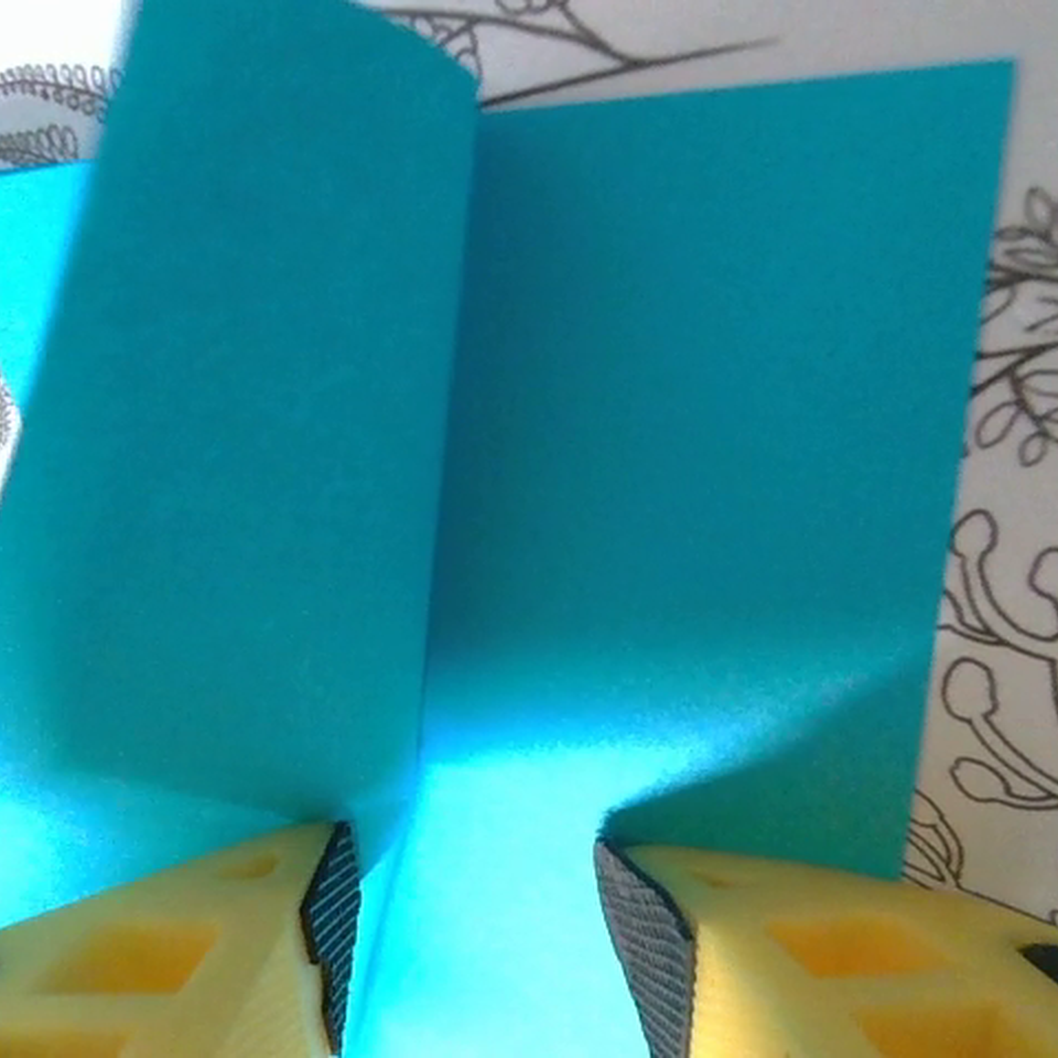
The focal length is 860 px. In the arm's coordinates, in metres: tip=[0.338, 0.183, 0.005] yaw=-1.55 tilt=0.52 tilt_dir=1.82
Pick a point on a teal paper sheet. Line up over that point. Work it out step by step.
Teal paper sheet: pixel (719, 287)
Going straight down, the gripper lands at: (504, 855)
Gap right in the image ≈ 0.015 m
Gap up in the image ≈ 0.064 m
Image right, in the arm's axes = (cos(yaw), sin(yaw)) = (cos(-1.55), sin(-1.55)) = (0.021, -1.000)
Image up, in the arm's axes = (-sin(yaw), cos(yaw)) = (1.000, 0.021)
Move = gap right × image right + gap up × image up = 0.015 × (0.021, -1.000) + 0.064 × (1.000, 0.021) = (0.064, -0.014) m
Target = tip + move = (0.338, 0.183) + (0.064, -0.014) = (0.402, 0.169) m
Distance to move = √(0.064² + (-0.014)²) = 0.066 m
Lined up before moving (within 0.02 m)? 0.066 ≥ 0.02, so no
